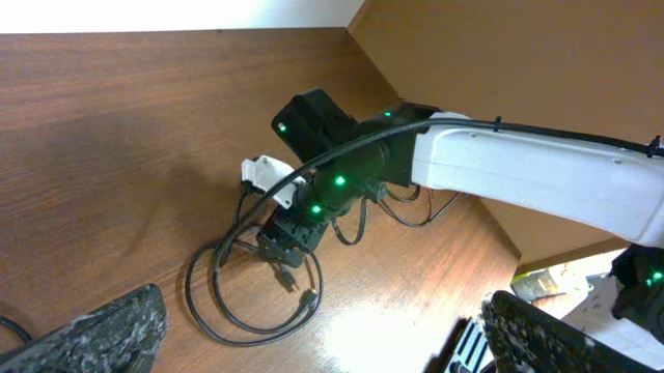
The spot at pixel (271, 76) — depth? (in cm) The depth is 68.9 cm.
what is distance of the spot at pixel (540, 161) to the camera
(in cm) That's 24.3 cm.
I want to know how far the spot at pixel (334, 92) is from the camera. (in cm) Looks like 78.3 cm.
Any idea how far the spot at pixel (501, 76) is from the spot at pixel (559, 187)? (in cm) That's roughly 63.1 cm.
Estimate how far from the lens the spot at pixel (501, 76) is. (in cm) 77.3 cm from the camera.
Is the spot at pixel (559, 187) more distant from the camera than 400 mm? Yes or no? no
